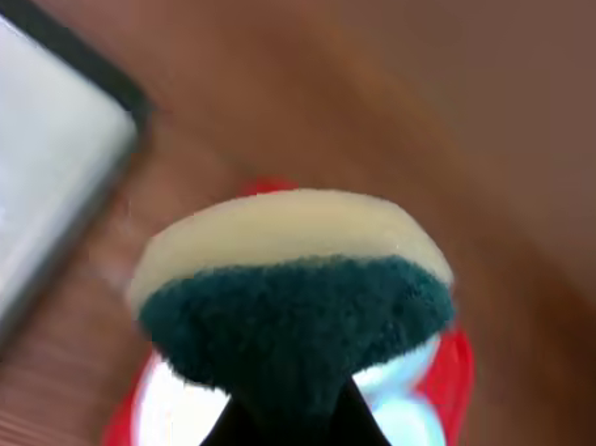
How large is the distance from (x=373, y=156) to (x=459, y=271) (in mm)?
217

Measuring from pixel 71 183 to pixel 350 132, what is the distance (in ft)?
1.029

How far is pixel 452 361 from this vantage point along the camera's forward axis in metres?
0.571

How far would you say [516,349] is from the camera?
665mm

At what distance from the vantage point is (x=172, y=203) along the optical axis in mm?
378

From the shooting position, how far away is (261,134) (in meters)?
0.442

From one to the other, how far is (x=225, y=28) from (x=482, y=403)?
1.941ft

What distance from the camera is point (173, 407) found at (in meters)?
0.357

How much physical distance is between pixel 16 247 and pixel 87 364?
102 millimetres

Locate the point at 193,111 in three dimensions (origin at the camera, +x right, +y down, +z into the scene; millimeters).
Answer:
(-99, -105, 402)

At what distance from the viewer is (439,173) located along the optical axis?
23.92 inches

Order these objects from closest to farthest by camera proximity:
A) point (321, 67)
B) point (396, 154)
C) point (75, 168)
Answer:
point (75, 168)
point (321, 67)
point (396, 154)

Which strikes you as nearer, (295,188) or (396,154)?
(295,188)

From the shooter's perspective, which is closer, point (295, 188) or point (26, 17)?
point (26, 17)

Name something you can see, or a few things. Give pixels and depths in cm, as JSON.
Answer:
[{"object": "tray", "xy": [456, 366], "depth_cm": 57.3}]

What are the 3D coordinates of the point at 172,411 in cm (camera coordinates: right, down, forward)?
(-10.6, 15.9, 35.6)

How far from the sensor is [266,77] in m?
0.455

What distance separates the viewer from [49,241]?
1.040 feet
